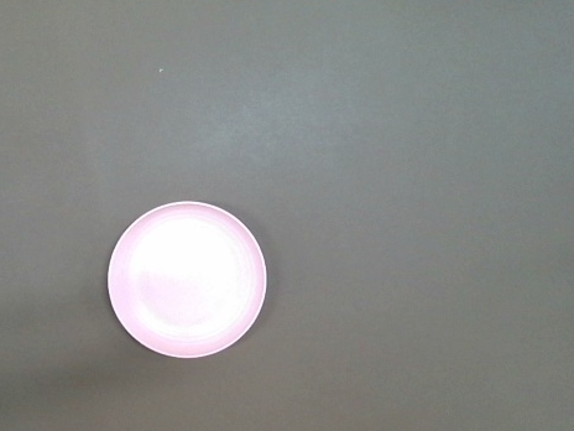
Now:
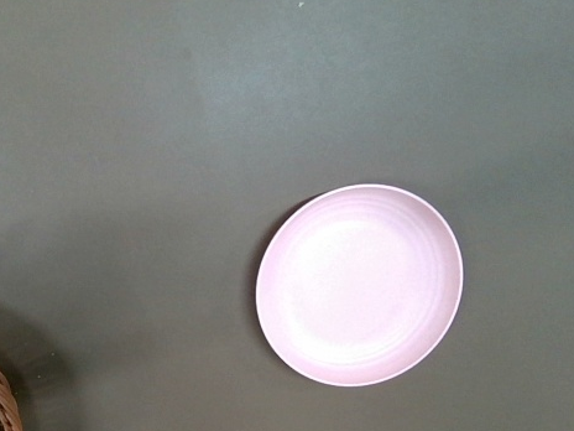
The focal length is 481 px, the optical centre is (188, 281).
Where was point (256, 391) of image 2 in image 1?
[110, 355]
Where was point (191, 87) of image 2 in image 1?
[77, 117]
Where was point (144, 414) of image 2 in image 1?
[20, 362]
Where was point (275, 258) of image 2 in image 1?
[127, 249]
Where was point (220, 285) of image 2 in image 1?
[88, 267]
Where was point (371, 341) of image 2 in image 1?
[201, 325]
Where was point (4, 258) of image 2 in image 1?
out of view
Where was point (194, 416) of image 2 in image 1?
[60, 370]
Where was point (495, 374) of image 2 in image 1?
[299, 366]
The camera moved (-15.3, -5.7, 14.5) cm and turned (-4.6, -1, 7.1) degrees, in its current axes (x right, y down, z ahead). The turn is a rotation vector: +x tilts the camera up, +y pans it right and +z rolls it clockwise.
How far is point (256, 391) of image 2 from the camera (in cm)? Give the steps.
Same point in image 1: (110, 355)
Lens distortion: small
Corrected for the turn = (110, 355) rotated by (4.6, 1, -7.1) degrees = (127, 324)
Disparity in x = 127 - 256 = -129 px
Pixels from centre = 127 - 188 = -61 px
Depth = (focal length * move right - pixels from centre * move ahead) / disparity = (481 * (-15.3) - (-61) * 14.5) / (-129) = (-7359.3 - (-884.5)) / (-129) = -6474.8 / (-129) = 50.2 cm
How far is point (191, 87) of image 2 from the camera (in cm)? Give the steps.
Same point in image 1: (77, 117)
Lens distortion: small
Corrected for the turn = (77, 117) rotated by (4.6, 1, -7.1) degrees = (60, 89)
Disparity in x = 60 - 191 = -131 px
Pixels from centre = 60 - 188 = -128 px
Depth = (focal length * move right - pixels from centre * move ahead) / disparity = (481 * (-15.3) - (-128) * 14.5) / (-131) = (-7359.3 - (-1856)) / (-131) = -5503.3 / (-131) = 42.0 cm
